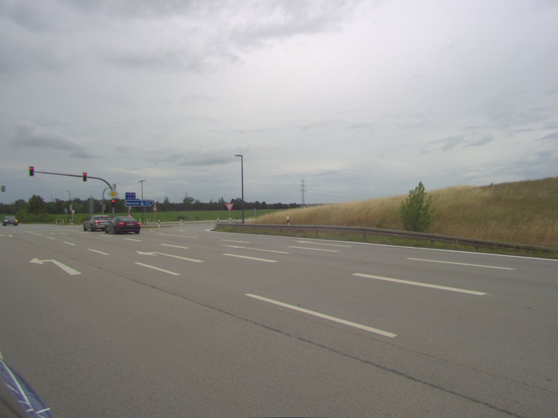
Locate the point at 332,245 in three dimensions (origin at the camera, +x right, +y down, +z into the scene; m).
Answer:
(2.65, 1.75, 17.15)

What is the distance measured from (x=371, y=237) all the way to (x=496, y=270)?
1260cm

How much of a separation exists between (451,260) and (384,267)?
3.09 m

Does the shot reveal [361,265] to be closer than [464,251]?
Yes

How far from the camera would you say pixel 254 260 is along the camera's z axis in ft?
37.4

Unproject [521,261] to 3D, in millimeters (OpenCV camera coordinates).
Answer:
(7479, 1577, 10497)

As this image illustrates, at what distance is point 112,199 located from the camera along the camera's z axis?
42399 mm

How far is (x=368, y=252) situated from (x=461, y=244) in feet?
13.6

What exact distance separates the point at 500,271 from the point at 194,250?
1097cm

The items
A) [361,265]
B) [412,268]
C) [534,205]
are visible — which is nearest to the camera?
[412,268]

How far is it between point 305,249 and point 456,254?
5.83 metres

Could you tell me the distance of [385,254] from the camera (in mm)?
12714

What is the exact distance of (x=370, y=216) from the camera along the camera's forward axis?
85.2ft

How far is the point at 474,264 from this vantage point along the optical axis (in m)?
10.0

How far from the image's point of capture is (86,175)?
40.4 m

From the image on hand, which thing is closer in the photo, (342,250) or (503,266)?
(503,266)

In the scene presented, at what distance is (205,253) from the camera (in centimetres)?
1381

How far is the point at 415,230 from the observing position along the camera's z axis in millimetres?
19288

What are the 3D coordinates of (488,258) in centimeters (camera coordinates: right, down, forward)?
(686, 159, 1114)

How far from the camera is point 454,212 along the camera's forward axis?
72.7ft

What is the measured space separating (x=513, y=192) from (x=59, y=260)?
35.7 m

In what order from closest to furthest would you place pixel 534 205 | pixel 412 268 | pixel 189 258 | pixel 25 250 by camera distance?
pixel 412 268, pixel 189 258, pixel 25 250, pixel 534 205

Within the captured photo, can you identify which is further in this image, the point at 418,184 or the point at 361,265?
the point at 418,184
